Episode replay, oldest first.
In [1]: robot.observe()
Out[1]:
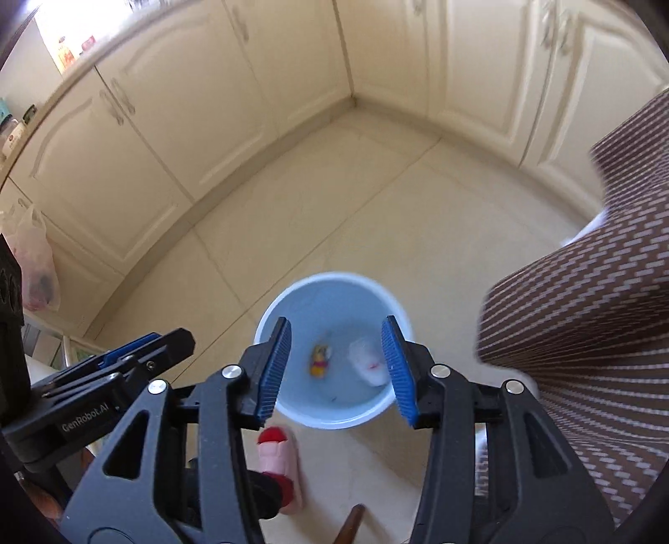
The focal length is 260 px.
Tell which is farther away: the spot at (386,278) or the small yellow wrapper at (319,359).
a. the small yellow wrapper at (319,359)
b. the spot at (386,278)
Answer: b
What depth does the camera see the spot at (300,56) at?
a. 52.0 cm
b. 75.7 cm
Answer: b
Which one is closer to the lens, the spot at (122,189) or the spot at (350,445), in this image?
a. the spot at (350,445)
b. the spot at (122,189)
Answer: a
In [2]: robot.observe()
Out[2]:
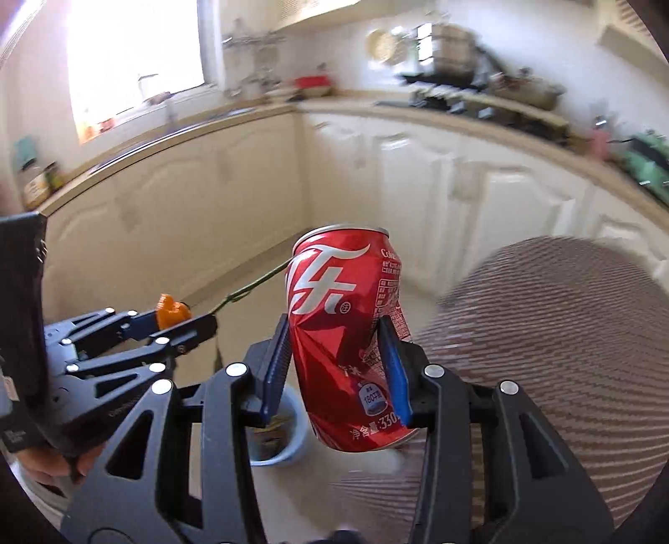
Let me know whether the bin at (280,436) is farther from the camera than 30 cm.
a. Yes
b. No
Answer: a
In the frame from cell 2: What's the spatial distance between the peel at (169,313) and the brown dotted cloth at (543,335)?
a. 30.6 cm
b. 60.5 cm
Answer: a
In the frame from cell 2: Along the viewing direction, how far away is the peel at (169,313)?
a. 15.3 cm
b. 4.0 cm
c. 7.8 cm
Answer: a
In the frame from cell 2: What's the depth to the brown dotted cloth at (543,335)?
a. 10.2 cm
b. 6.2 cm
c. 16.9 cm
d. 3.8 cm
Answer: c
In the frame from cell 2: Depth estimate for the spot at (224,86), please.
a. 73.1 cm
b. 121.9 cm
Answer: b
